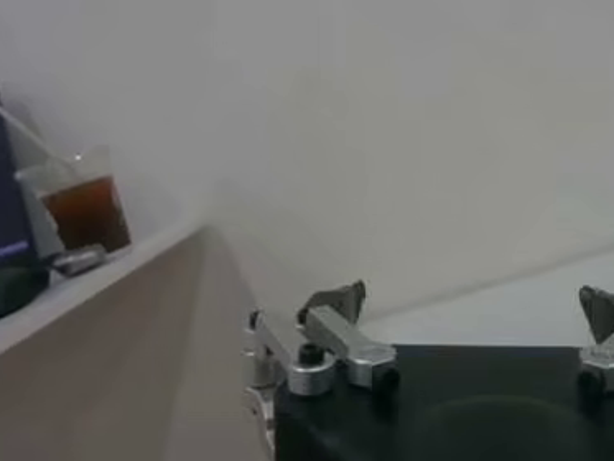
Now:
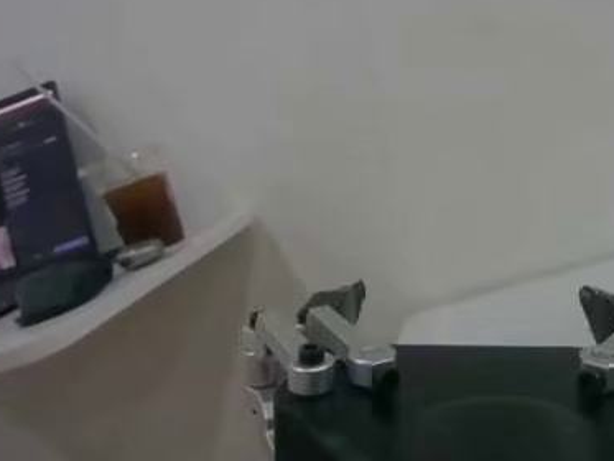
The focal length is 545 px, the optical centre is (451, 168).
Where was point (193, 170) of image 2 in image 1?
[141, 174]
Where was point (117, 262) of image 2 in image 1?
[55, 269]
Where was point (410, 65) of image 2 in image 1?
[364, 71]
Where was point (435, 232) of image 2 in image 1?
[388, 239]
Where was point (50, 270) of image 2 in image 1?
out of view
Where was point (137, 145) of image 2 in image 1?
[82, 147]
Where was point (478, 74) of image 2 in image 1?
[432, 82]
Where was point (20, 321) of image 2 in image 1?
out of view
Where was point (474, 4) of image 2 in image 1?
[429, 12]
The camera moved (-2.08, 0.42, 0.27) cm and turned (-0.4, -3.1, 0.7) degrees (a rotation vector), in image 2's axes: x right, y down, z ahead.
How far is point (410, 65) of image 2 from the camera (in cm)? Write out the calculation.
In image 1: (364, 71)
Lens distortion: small
With the camera's turn undone = (364, 71) rotated by (0.4, 3.1, -0.7) degrees = (393, 69)
Parallax in x = 393 - 410 = -17 px
Pixels from centre = 393 - 451 = -58 px
Depth = (focal length · move right - pixels from centre · move ahead) / parallax = (545 · (-2.08) - (-58) · 0.27) / (-17) = (-1133.6 - (-15.66)) / (-17) = -1117.94 / (-17) = 65.8 cm
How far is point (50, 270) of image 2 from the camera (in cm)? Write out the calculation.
In image 1: out of view, so can't triangulate
Depth ≈ 51.8 cm
